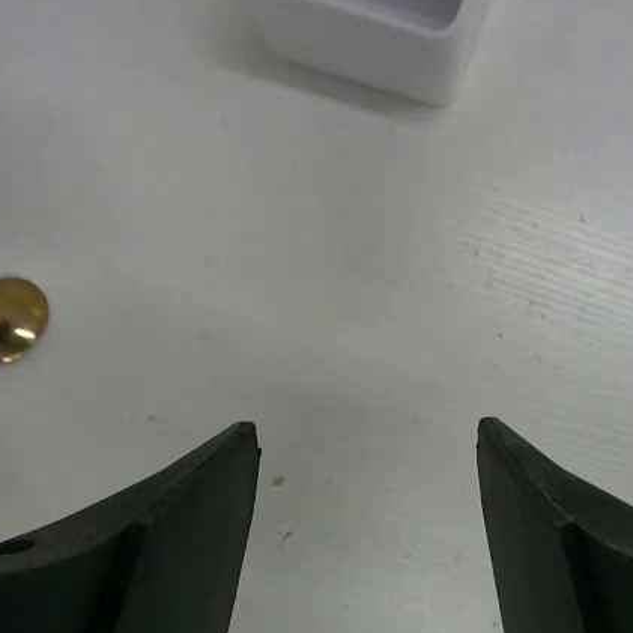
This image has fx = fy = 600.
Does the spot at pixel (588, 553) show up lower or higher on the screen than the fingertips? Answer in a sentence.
The spot at pixel (588, 553) is lower in the photo.

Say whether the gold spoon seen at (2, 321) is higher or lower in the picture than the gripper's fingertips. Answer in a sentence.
The gold spoon seen at (2, 321) is higher in the picture.

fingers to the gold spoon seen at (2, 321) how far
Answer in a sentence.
It measures 0.241 metres.

